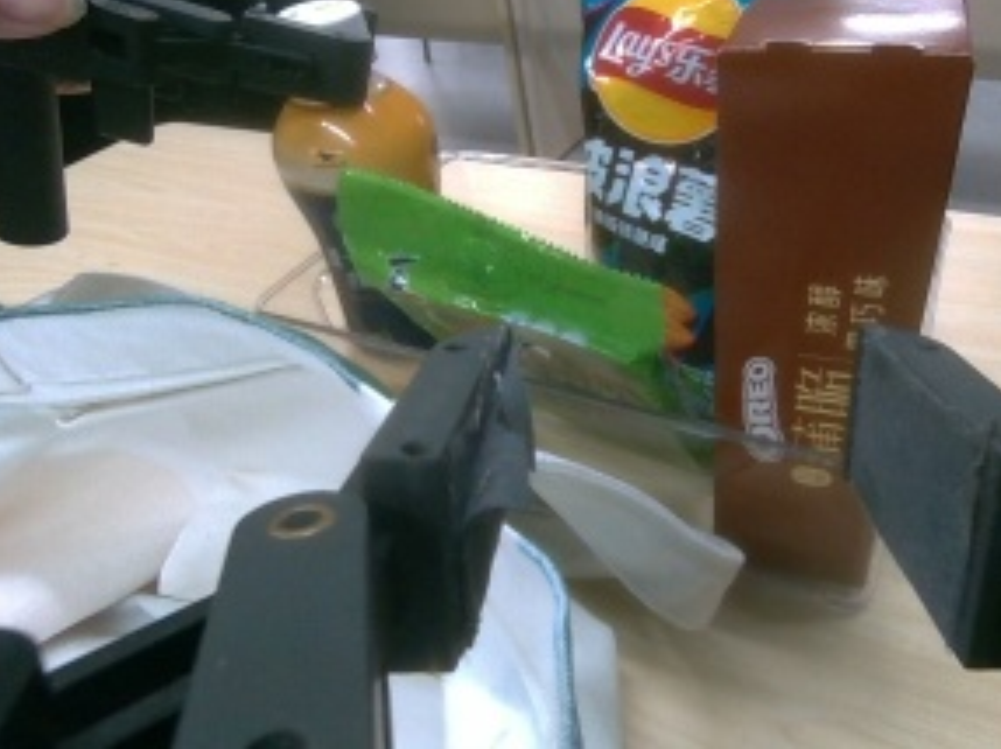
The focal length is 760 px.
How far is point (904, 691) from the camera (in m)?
0.24
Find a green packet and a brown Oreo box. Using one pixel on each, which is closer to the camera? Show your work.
Green packet: pixel (505, 278), depth ≈ 21.6 cm
Brown Oreo box: pixel (838, 260), depth ≈ 18.5 cm
Compare the depths: 18.5 < 21.6
Answer: brown Oreo box
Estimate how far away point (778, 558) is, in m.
0.27
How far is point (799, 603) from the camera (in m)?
0.27
